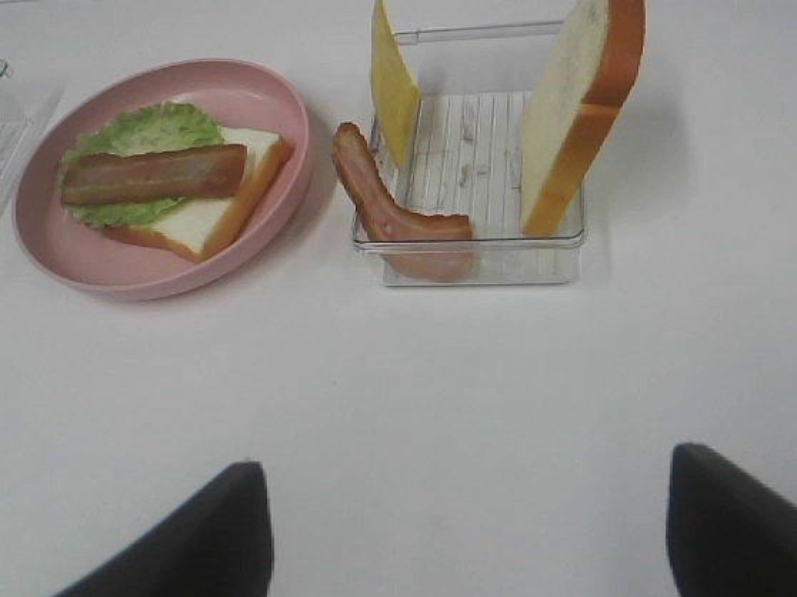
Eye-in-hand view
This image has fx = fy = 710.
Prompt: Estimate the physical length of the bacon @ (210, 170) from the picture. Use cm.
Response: 12.7

